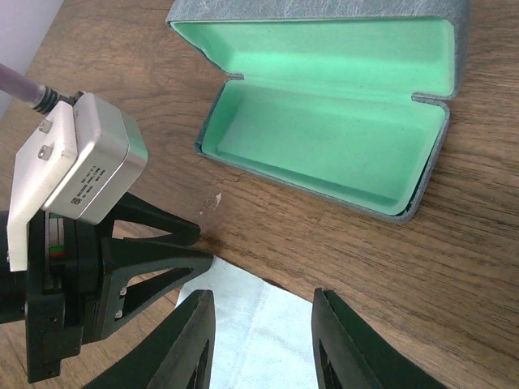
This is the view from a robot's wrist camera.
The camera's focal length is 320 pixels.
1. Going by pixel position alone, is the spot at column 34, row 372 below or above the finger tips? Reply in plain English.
The spot at column 34, row 372 appears below the finger tips in the image.
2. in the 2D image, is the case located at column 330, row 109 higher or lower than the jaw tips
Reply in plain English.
The case located at column 330, row 109 is higher in the 2D image.
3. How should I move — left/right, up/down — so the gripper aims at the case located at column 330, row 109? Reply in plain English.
Aligning the claw with the case in the gripper frame takes 45mm to the right and 34mm up.
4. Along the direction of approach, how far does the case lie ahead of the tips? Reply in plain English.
In the pointing direction, the distance still to close between the jaws and the case is 144mm.
